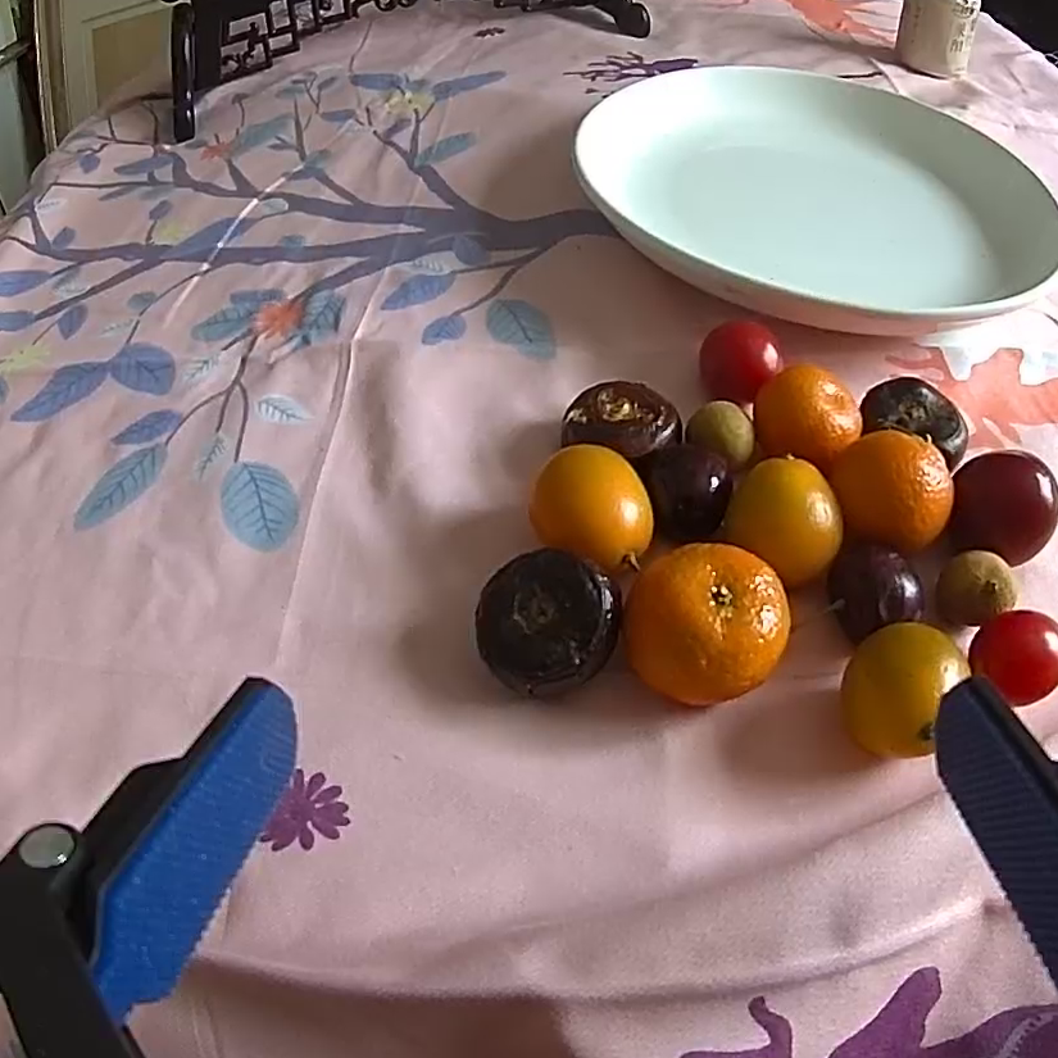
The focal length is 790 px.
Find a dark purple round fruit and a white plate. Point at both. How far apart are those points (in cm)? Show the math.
Dark purple round fruit: pixel (550, 607), depth ≈ 20.8 cm
White plate: pixel (800, 196), depth ≈ 39.0 cm
Offset across the image ≈ 21.1 cm
Depth offset = 39.0 − 20.8 = 18.2 cm
Straight-line distance = √(offset across the image² + depth offset²) = √(21.1² + 18.2²) = 27.9 cm
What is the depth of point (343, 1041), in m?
0.134
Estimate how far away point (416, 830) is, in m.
0.182
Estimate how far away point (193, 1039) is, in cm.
13.3
